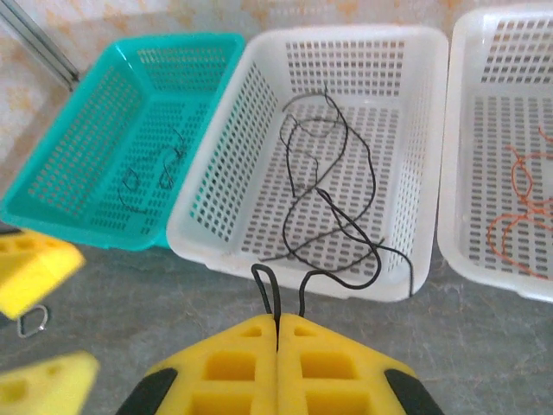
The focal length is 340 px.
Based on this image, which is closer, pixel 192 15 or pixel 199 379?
pixel 199 379

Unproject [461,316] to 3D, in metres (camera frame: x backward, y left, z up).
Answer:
(-0.353, -0.192, -0.118)

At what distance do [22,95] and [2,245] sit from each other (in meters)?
0.676

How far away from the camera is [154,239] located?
36.1cm

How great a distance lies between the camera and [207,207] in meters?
0.405

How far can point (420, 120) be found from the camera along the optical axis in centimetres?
40.1

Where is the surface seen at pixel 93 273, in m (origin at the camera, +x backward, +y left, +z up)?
(-0.485, 0.270, -0.100)

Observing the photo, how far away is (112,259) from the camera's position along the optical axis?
0.489m

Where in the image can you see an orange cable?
(517, 186)

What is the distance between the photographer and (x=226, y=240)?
0.440 meters

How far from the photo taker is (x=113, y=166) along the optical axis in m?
0.571

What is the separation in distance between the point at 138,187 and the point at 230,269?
11.58 inches

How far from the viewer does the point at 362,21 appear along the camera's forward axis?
0.518 m

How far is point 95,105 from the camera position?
1.786 feet

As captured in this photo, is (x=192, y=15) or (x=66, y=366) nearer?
(x=66, y=366)

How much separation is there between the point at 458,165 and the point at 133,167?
1.578 ft

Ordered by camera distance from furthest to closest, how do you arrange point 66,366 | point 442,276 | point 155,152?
point 155,152
point 442,276
point 66,366

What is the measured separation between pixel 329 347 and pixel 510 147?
1.511ft
